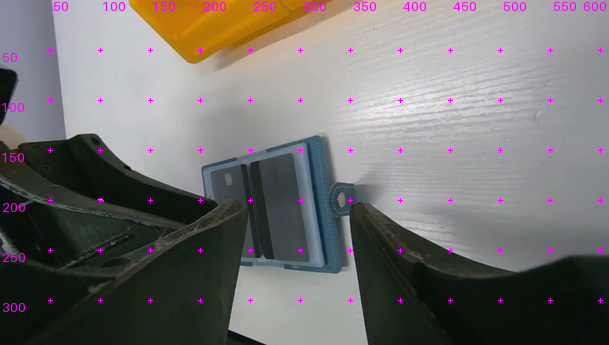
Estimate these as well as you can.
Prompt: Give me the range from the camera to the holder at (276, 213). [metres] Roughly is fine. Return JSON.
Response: {"result_m": 0.26}

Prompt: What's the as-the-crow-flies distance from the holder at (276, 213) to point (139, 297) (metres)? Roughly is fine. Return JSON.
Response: {"result_m": 0.21}

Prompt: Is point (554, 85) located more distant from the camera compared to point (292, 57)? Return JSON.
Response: {"result": false}

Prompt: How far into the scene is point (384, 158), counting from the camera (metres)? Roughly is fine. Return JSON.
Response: {"result_m": 0.21}

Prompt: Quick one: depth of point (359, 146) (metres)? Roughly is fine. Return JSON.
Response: {"result_m": 0.22}

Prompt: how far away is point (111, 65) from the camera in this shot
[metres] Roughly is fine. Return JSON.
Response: {"result_m": 0.45}

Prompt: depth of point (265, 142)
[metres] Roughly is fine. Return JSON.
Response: {"result_m": 0.28}

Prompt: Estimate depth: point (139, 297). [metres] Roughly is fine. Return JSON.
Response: {"result_m": 0.05}

